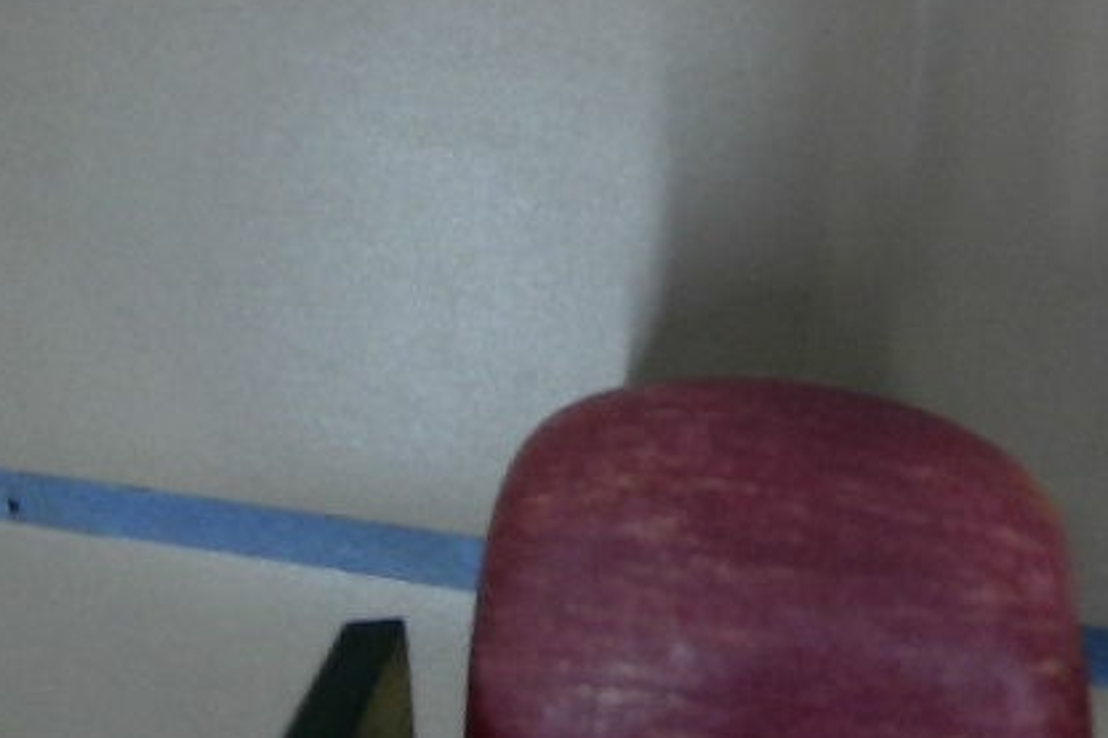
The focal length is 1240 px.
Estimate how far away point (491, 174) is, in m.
0.178
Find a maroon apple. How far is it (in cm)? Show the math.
Position in the image: (776, 606)
Opposite edges: (478, 610), (1072, 610)
Span in pixels = 1072 - 478 = 594 px
Physical span ≈ 6.0 cm
Depth = focal length · physical span / span in pixels = 1240 · 6.0 / 594 = 12.5 cm
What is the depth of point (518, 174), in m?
0.177
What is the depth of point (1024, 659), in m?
0.118
